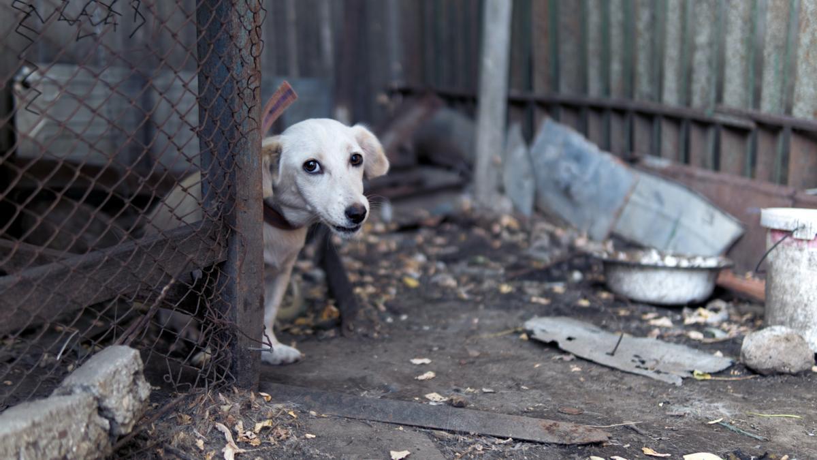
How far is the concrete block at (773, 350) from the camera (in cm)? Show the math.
Edge pixels: (739, 354), (814, 353)
True size ≈ 35.5 cm
Size in the image = √((814 − 739)² + (354 − 353)²) = 75 px
Focal length ≈ 730 px
Depth = focal length × true size ÷ size in the image = 730 × 35.5 ÷ 75 = 345.5 cm
